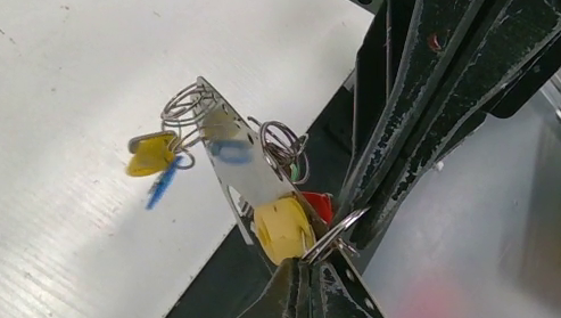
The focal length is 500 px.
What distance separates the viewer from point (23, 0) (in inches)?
15.78

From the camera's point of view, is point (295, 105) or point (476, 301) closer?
point (295, 105)

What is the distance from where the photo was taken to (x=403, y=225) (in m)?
0.52

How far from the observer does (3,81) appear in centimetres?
37.5

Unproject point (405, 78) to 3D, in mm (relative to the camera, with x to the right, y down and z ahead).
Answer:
(32, -21, 127)

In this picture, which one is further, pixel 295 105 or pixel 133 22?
pixel 295 105

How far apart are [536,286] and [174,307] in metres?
0.47

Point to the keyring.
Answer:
(232, 160)

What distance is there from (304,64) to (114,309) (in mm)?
297

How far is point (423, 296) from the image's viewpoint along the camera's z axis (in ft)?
1.65

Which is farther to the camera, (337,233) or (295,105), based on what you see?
(295,105)

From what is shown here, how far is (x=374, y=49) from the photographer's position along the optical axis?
17.5cm

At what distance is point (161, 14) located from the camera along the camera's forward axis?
0.45 meters

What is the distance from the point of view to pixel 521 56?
120 mm

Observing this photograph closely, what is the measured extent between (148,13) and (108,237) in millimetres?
199

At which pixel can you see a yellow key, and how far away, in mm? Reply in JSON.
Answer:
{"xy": [282, 228], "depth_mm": 134}

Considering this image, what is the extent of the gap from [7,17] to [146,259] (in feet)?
0.68

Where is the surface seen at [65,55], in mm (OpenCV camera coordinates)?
(-166, -79, 403)

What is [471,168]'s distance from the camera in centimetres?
60.2
